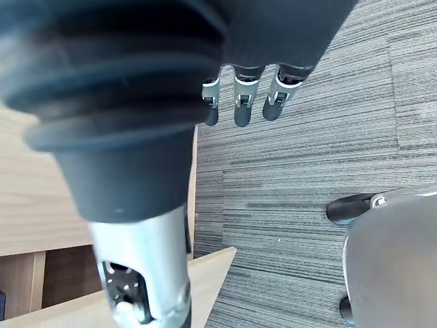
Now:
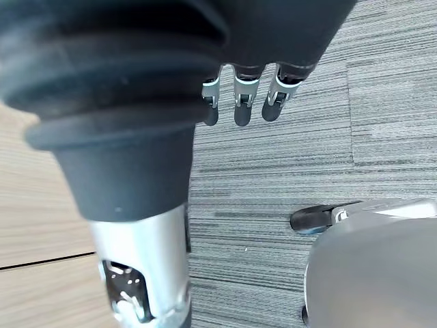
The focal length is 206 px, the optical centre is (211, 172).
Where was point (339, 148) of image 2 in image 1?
[382, 132]
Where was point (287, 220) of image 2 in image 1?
[323, 210]
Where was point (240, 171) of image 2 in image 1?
[271, 162]
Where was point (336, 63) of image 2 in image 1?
[376, 39]
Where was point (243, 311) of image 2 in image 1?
[277, 300]
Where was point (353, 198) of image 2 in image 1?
[398, 185]
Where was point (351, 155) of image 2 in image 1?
[395, 138]
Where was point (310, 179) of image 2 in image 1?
[348, 166]
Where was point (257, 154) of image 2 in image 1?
[290, 143]
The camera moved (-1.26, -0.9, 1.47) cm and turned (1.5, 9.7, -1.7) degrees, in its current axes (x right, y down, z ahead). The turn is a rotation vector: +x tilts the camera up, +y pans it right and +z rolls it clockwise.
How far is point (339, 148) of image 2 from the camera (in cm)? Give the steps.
In image 1: (382, 132)
Lens distortion: small
With the camera's turn undone = (382, 132) rotated by (-1.5, -9.7, 1.7) degrees = (330, 146)
Parallax in x = 330 - 339 = -9 px, too small to triangulate
Depth ≈ 54.9 cm
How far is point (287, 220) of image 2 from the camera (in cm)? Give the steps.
In image 1: (323, 210)
Lens distortion: small
With the camera's turn undone = (323, 210) rotated by (-1.5, -9.7, 1.7) degrees = (281, 215)
Parallax in x = 281 - 287 = -6 px, too small to triangulate
Depth ≈ 56.8 cm
